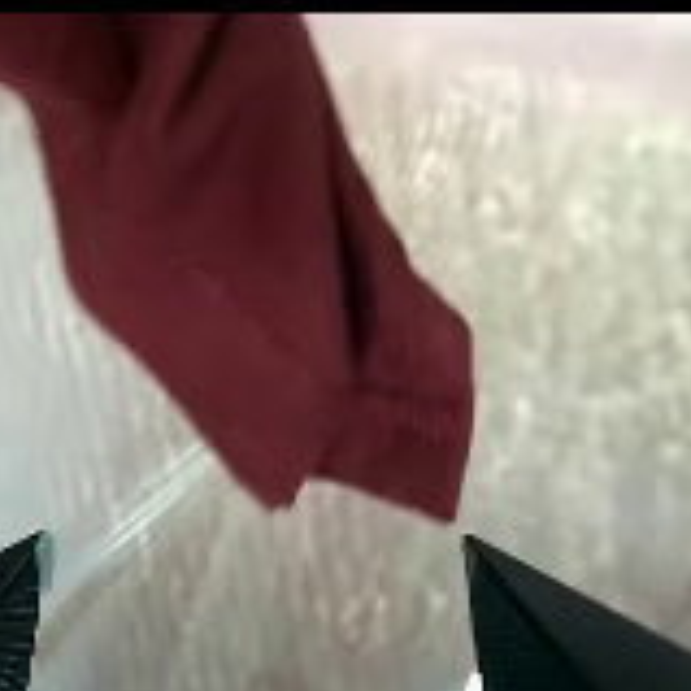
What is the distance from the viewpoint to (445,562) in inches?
8.58

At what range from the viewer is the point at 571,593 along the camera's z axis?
17.1cm

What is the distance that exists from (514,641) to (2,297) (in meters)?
0.152

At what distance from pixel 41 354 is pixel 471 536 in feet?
0.378

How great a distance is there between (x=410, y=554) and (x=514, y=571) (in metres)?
0.045

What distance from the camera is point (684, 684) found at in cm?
13.7

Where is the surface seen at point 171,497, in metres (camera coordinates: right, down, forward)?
(-0.043, 0.038, 0.243)

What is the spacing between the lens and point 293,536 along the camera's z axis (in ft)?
0.760

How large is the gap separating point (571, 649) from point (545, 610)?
1.4 centimetres

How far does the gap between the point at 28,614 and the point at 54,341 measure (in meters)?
0.085

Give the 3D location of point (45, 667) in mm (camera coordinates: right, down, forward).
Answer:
(-88, 94, 280)

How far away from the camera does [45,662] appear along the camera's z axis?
27.9 cm

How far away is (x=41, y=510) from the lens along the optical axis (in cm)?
26.3

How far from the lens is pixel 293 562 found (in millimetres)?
234

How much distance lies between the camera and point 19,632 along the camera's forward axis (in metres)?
0.172

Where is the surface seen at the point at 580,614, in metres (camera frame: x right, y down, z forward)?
(0.037, 0.043, 0.161)

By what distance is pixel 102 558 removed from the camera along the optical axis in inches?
10.17
